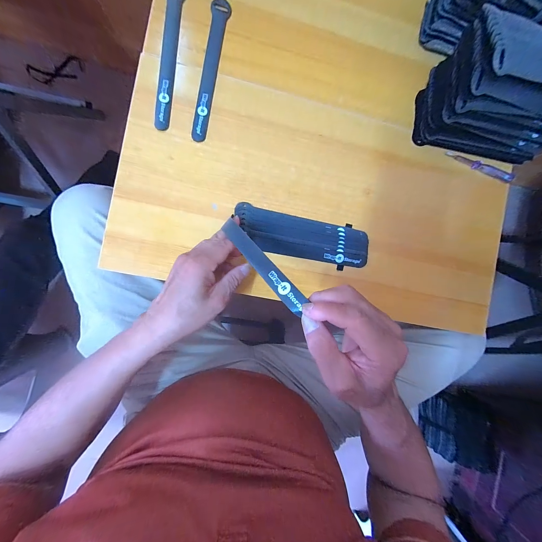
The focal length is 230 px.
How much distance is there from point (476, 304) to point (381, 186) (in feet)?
0.82

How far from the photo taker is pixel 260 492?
0.722ft

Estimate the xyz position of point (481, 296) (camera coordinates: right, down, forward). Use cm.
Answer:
(34.1, 4.1, 37.0)

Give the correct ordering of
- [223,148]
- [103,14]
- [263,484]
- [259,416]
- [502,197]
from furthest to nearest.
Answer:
[103,14], [502,197], [223,148], [259,416], [263,484]

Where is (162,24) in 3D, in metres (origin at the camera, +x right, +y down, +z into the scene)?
(-0.148, -0.335, 0.311)

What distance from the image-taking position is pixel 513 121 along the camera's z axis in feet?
1.03

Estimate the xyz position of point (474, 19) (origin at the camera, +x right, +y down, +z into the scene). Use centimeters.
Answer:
(23.6, -29.1, 26.5)

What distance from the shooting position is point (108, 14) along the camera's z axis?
29.41 inches

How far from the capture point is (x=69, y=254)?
1.102 ft

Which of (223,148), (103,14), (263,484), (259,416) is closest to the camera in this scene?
(263,484)

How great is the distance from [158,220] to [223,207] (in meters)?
0.09

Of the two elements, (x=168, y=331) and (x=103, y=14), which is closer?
(x=168, y=331)

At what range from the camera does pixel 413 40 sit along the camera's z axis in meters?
0.35

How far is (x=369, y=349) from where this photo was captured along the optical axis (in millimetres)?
176

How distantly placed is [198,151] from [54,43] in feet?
2.85

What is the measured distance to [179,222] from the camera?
1.045ft

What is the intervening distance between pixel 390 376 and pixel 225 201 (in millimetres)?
281

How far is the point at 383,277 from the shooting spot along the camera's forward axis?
1.173 ft

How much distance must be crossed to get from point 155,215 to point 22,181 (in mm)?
788

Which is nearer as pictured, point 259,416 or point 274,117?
point 259,416

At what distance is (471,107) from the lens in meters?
0.29

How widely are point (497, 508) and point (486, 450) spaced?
162 millimetres

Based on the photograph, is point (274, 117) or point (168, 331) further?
point (274, 117)
